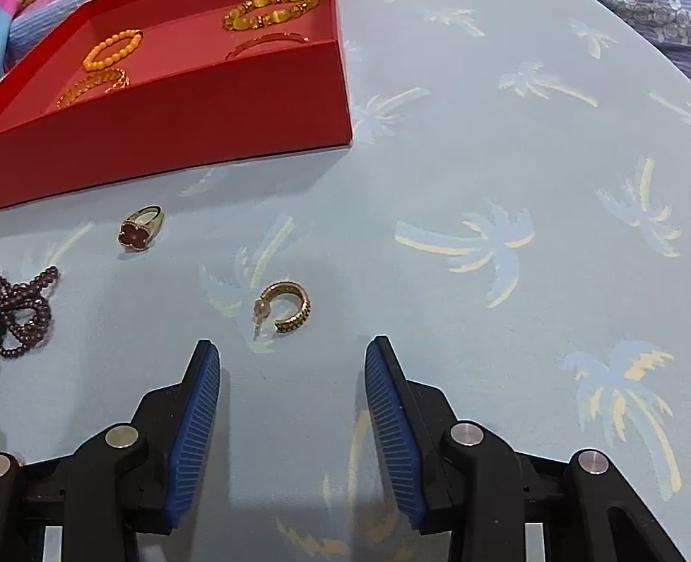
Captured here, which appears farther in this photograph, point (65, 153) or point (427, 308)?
point (65, 153)

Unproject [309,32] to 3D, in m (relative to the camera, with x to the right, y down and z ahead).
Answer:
(-0.021, -0.168, 0.263)

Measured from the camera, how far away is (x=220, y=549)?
10.3cm

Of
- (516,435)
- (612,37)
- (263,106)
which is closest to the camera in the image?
(516,435)

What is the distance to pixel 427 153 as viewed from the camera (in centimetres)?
17.9

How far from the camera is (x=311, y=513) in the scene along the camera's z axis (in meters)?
0.11

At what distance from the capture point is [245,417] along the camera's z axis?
4.94 inches

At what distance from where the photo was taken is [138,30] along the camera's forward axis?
12.54 inches

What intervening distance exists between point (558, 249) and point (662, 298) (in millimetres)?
45

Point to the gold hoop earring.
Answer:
[284, 309]

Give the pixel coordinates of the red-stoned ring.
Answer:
(141,227)

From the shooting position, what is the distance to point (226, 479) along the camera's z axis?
115mm

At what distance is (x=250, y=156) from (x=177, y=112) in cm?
3.9

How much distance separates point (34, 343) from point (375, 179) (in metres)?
0.16

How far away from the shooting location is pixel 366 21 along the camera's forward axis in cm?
26.3

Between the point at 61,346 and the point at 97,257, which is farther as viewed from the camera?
the point at 97,257

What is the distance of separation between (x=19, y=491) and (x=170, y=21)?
0.40 metres

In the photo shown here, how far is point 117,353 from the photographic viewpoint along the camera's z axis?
142mm

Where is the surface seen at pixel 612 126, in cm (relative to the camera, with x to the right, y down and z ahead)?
(13.4, -7.1, 17.7)
